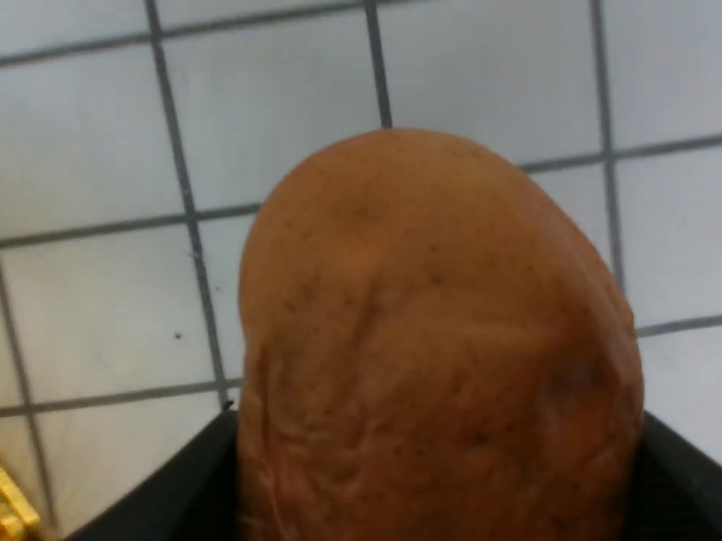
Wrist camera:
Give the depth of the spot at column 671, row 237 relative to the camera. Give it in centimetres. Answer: 14.6
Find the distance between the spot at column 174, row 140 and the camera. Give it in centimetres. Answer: 15.4
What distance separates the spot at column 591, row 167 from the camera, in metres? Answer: 0.146
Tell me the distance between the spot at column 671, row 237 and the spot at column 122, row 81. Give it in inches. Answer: 4.9
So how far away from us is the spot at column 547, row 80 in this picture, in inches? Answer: 5.7
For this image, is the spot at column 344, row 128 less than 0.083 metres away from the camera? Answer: No.
